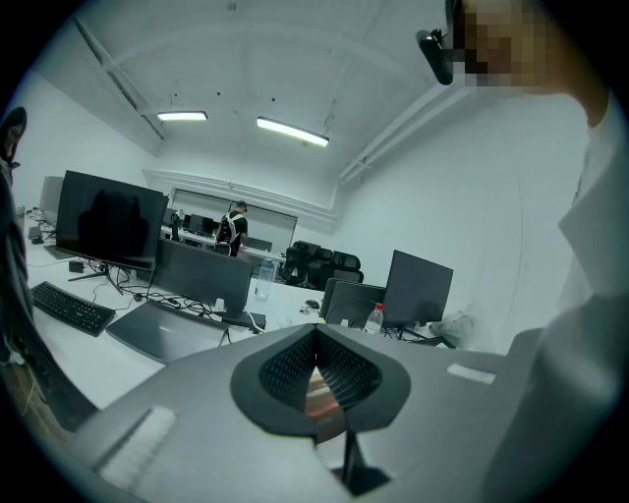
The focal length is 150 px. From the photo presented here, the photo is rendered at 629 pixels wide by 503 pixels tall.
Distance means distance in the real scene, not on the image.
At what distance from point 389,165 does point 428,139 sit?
0.819m

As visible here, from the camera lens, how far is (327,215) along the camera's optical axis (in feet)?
11.903

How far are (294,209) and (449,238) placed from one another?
306.0 centimetres

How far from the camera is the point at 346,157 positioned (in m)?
3.005

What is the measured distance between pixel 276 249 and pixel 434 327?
350.6 centimetres

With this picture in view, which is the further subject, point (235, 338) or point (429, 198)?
point (429, 198)

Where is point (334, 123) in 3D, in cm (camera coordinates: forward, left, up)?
(216.9, -38.2, 228.8)

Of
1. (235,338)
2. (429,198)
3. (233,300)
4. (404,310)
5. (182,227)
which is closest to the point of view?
(235,338)

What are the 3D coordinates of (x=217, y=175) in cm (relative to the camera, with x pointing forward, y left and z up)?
(297.8, 229.4, 180.6)

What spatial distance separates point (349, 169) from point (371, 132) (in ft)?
2.660

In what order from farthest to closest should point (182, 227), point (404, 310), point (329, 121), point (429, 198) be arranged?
point (182, 227), point (329, 121), point (429, 198), point (404, 310)

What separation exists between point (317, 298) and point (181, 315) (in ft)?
2.965

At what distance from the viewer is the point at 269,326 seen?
0.602 meters

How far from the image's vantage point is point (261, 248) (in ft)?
11.371

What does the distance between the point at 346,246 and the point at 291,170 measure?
2220 mm

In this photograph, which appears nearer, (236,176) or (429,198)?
(429,198)

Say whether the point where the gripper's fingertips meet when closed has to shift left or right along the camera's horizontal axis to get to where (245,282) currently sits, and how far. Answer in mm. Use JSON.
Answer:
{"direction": "left", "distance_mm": 309}

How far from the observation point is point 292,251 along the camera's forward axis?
283.0cm

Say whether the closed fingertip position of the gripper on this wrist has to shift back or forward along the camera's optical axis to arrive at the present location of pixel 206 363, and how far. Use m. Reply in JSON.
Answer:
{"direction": "back", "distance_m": 0.055}

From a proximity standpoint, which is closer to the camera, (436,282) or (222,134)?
(436,282)

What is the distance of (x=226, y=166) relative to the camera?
2.994 metres

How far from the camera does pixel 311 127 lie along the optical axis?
2.360m

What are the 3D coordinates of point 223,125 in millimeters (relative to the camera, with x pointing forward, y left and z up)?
(2418, 2006, 2806)

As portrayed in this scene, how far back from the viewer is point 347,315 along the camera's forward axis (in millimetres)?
723

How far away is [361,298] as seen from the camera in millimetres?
729

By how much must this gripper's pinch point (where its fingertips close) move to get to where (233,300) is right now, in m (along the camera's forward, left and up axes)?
(0.497, 0.370, -0.173)

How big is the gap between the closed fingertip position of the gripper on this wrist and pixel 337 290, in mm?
616
